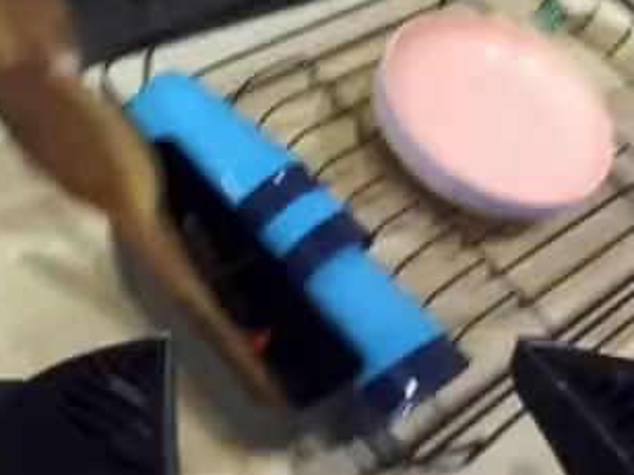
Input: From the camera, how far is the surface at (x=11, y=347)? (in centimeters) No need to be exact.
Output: It's about 42 centimeters away.
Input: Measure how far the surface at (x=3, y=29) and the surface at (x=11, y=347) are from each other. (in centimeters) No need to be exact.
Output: approx 20 centimeters
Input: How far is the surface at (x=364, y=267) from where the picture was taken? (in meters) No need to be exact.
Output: That's 0.43 meters.
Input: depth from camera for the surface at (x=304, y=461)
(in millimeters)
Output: Roughly 448 millimeters from the viewpoint.
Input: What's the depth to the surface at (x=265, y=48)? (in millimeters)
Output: 612 millimeters.
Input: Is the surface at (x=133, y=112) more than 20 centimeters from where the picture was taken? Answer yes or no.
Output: Yes.
